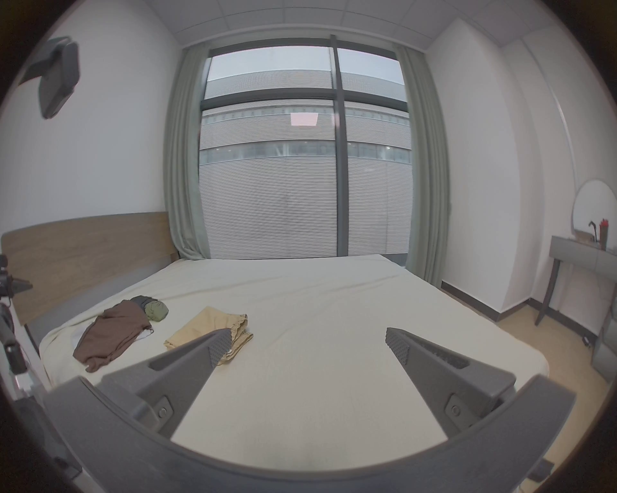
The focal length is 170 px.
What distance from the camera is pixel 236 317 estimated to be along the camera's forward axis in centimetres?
57.5

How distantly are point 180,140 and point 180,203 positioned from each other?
0.586 m

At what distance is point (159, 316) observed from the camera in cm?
52.9

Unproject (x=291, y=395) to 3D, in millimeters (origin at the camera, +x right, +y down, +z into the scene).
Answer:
(-39, 349, 312)

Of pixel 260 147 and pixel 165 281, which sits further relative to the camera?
pixel 260 147

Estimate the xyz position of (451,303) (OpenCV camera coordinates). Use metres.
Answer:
(0.694, 0.272, 0.624)

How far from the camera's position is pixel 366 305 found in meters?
0.696

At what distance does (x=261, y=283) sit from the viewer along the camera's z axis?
37.25 inches

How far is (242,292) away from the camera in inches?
32.33

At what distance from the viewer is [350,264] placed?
49.89 inches

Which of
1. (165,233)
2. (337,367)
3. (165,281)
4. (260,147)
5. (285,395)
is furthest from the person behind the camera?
(260,147)

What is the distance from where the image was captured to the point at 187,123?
3.605 feet

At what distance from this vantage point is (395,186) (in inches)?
57.82

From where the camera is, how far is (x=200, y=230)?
4.507 ft

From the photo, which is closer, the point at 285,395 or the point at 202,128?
the point at 285,395

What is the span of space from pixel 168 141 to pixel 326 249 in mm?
1882

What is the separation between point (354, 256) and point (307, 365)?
118.5 centimetres

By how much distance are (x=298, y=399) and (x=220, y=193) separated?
1.639 meters

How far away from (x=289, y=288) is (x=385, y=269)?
69.8 cm

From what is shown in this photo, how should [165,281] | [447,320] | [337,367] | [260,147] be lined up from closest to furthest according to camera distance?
[337,367], [447,320], [165,281], [260,147]

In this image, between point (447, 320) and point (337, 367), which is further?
point (447, 320)

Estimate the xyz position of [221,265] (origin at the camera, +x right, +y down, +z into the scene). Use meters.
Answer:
(-0.697, 0.146, 1.253)

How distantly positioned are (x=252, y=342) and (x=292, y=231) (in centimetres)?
118.8
